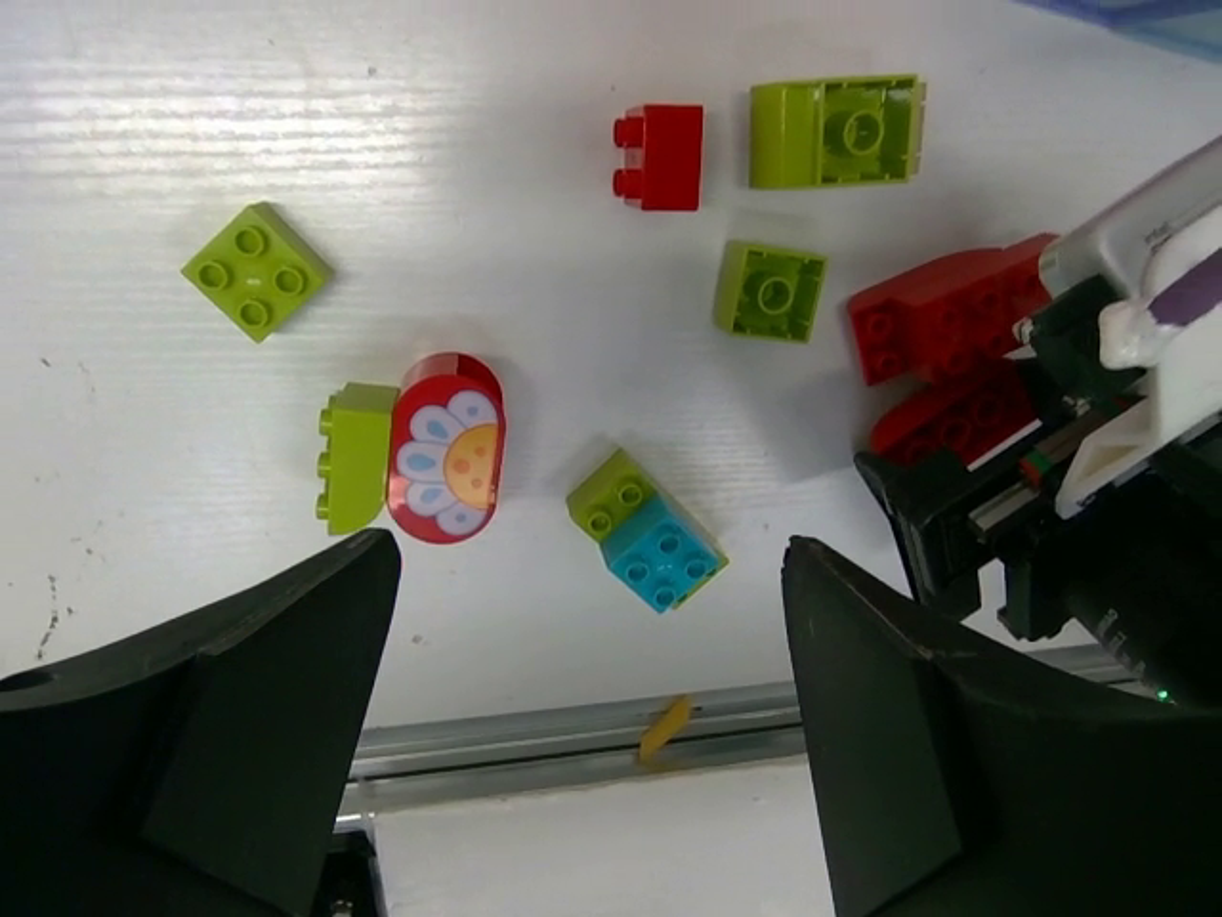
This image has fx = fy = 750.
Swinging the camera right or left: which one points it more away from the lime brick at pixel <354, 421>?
right
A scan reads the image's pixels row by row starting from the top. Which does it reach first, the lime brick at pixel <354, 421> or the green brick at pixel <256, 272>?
the green brick
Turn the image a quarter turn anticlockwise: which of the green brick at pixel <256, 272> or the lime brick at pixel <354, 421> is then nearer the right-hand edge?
the lime brick
